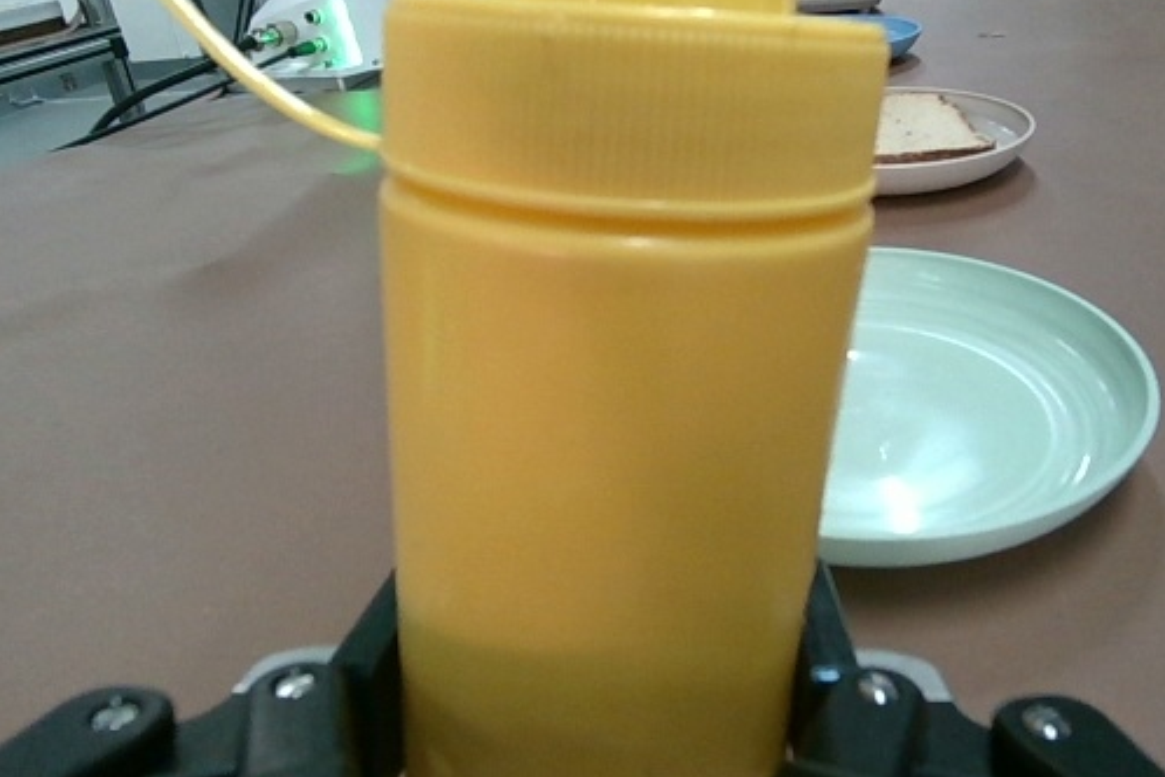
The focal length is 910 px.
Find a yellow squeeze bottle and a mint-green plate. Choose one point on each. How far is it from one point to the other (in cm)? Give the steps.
Yellow squeeze bottle: pixel (623, 342), depth ≈ 8.6 cm
Mint-green plate: pixel (986, 401), depth ≈ 33.1 cm
Gap in the image plane ≈ 12.5 cm
Depth gap = 33.1 - 8.6 = 24.5 cm
Distance = √(gap in the image plane² + depth gap²) = √(12.5² + 24.5²) = 27.5 cm
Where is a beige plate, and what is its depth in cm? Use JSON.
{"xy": [953, 174], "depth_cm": 53.5}
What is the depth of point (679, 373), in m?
0.088
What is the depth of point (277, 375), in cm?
40.0
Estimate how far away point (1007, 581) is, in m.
0.256
